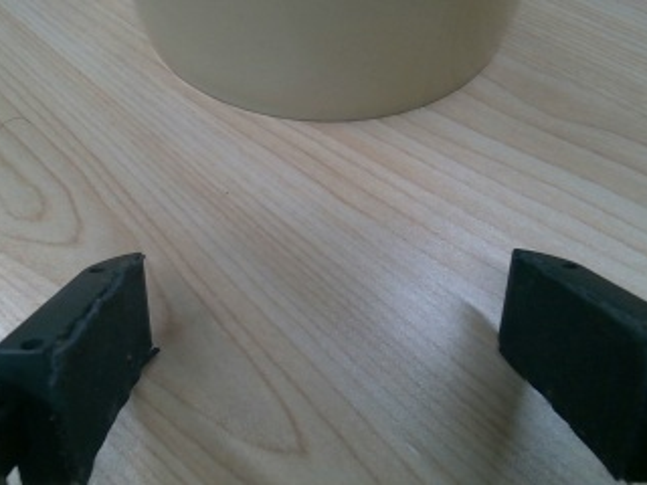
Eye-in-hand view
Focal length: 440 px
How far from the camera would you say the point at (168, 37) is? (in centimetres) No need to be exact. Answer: 13 centimetres
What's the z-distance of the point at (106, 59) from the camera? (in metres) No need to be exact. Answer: 0.14 metres
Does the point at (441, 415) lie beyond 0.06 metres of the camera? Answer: yep
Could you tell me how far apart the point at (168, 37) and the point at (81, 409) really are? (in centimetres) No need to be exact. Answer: 11 centimetres
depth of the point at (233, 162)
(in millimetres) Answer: 125 millimetres
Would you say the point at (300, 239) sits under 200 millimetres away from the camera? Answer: yep
